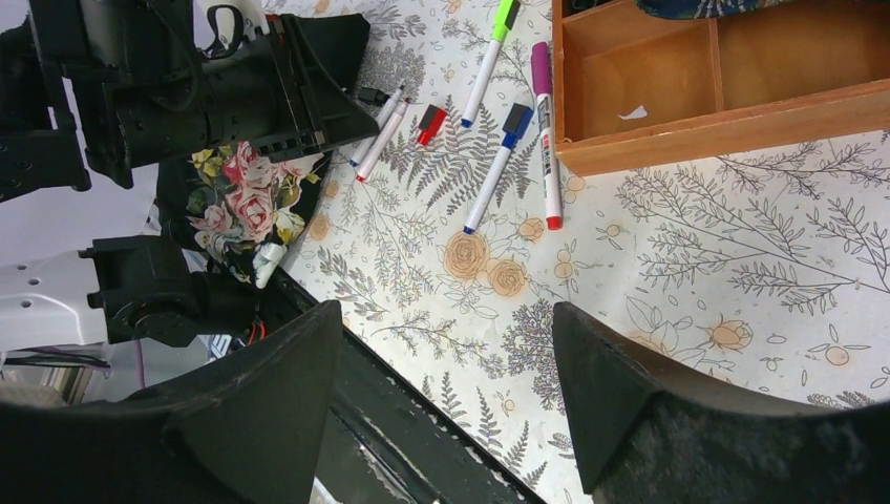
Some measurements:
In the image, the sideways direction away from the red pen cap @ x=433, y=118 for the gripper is right.
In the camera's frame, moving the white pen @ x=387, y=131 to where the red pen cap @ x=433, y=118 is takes 43mm right, 1mm up and 36mm back.
